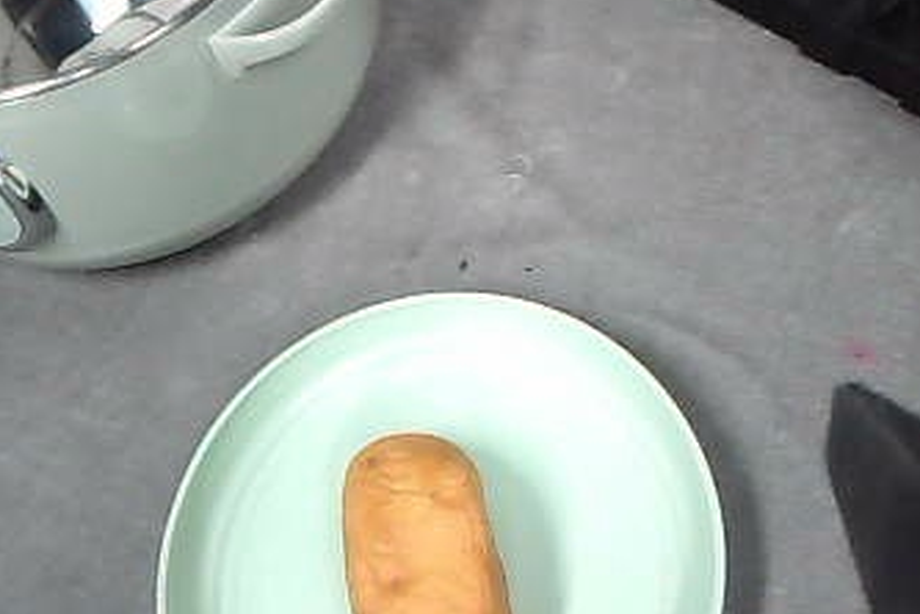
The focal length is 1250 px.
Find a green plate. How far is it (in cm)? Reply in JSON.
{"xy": [595, 471], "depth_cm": 45.7}
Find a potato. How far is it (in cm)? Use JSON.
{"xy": [421, 560], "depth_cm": 40.8}
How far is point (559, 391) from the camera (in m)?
0.48
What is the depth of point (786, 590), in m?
0.42
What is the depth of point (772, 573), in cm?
42.7
